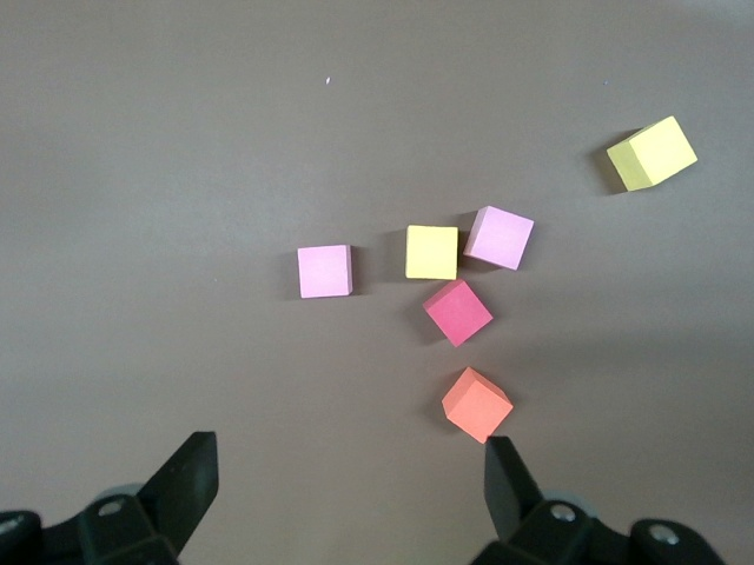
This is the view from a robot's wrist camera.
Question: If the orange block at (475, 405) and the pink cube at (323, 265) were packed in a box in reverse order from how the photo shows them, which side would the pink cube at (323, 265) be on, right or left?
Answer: right

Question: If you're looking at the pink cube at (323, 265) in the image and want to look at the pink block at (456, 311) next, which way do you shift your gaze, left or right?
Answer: right

